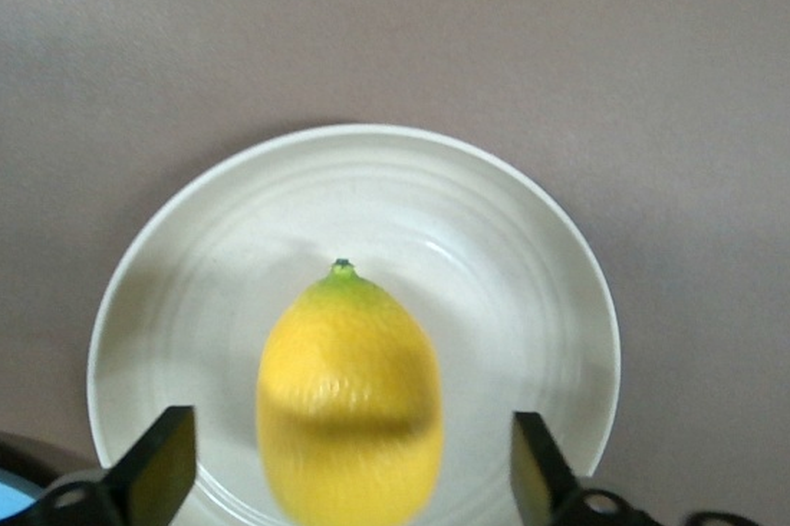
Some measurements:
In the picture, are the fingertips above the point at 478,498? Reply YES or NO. YES.
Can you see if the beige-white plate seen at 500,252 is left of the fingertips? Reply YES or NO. NO
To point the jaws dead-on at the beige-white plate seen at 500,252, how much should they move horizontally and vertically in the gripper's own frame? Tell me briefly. Shift 2.1in right and 1.9in up.
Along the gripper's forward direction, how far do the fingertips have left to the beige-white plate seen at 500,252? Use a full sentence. Projected onto the approach axis, the distance from the fingertips to the beige-white plate seen at 500,252 comes to 2.2in.
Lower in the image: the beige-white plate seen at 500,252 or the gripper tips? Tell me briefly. In the image, the gripper tips appear lower than the beige-white plate seen at 500,252.
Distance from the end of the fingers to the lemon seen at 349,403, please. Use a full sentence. The distance from the fingertips to the lemon seen at 349,403 is 0.5in.
